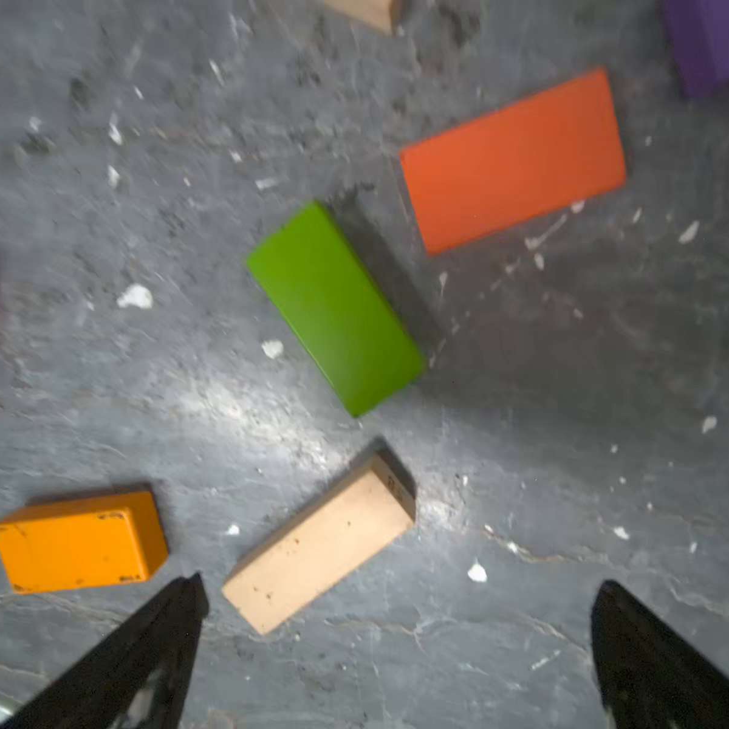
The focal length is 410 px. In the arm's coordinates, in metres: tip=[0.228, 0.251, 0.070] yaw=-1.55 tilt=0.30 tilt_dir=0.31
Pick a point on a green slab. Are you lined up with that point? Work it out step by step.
Green slab: pixel (306, 266)
Going straight down, the gripper lands at: (405, 489)
Gap right in the image ≈ -0.032 m
Gap up in the image ≈ 0.072 m
Image right, in the arm's axes = (cos(yaw), sin(yaw)) = (cos(-1.55), sin(-1.55)) = (0.021, -1.000)
Image up, in the arm's axes = (-sin(yaw), cos(yaw)) = (1.000, 0.021)
Move = gap right * image right + gap up * image up = -0.032 * (0.021, -1.000) + 0.072 * (1.000, 0.021) = (0.071, 0.034) m
Goal = tip + move = (0.228, 0.251) + (0.071, 0.034) = (0.299, 0.285) m
Length of the move = sqrt(0.071^2 + 0.034^2) = 0.079 m
Lined up (within 0.02 m)? 0.079 >= 0.02, so no
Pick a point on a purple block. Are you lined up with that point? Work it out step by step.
Purple block: pixel (727, 36)
Going straight down, the gripper lands at: (405, 489)
Gap right in the image ≈ 0.084 m
Gap up in the image ≈ 0.127 m
Image right, in the arm's axes = (cos(yaw), sin(yaw)) = (cos(-1.55), sin(-1.55)) = (0.021, -1.000)
Image up, in the arm's axes = (-sin(yaw), cos(yaw)) = (1.000, 0.021)
Move = gap right * image right + gap up * image up = 0.084 * (0.021, -1.000) + 0.127 * (1.000, 0.021) = (0.129, -0.081) m
Goal = tip + move = (0.228, 0.251) + (0.129, -0.081) = (0.357, 0.170) m
Length of the move = sqrt(0.129^2 + (-0.081)^2) = 0.152 m
Lined up (within 0.02 m)? 0.152 >= 0.02, so no
